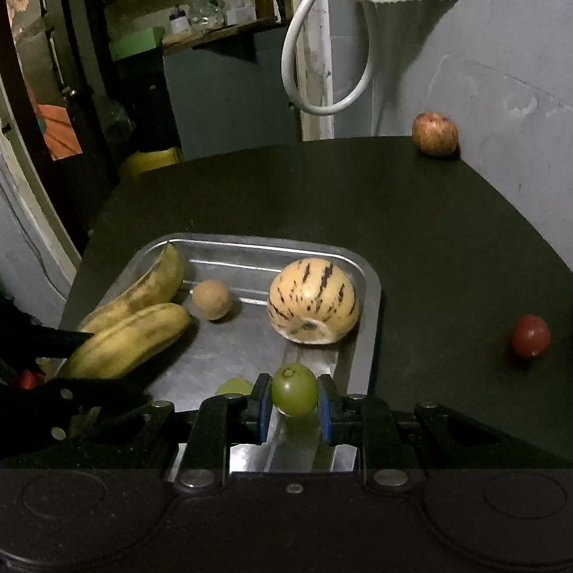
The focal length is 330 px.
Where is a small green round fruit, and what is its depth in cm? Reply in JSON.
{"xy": [294, 386], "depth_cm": 13.6}
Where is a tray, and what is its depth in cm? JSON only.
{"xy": [240, 345], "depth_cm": 21.7}
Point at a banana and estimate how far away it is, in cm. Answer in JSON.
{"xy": [115, 351], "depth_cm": 17.7}
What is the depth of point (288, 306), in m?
0.180
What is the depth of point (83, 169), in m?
1.195
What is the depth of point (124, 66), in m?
1.247
